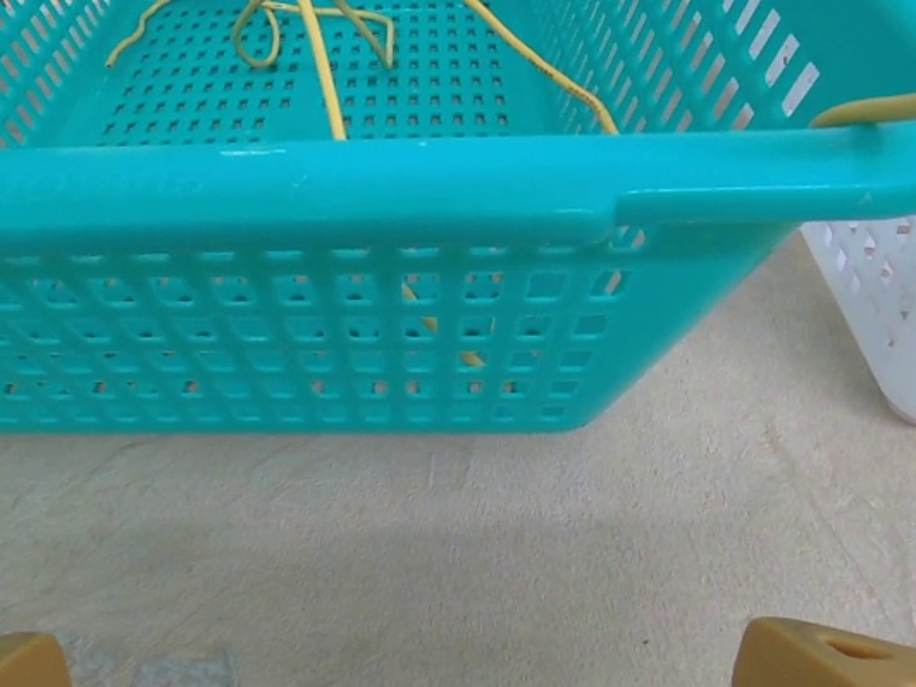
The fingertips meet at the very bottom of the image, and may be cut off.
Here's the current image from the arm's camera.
Check whether the end effector's approach axis comes within 2 inches of the white basket at pixel (884, 267). (yes/no)
No

Compute the distance along the gripper's forward axis from the finger tips to the teal basket at pixel (138, 245).
0.5 inches from the fingertips.

Operator here: in the gripper camera, should I jog up or down to aim at the teal basket at pixel (138, 245)?
It has to go up to point at the teal basket at pixel (138, 245).

How far across, left or right, is the teal basket at pixel (138, 245) from the jaws?
From here, 1.2 inches to the left.

how far do the fingers have to go forward to get to the white basket at pixel (884, 267)
Around 4.1 inches to go.

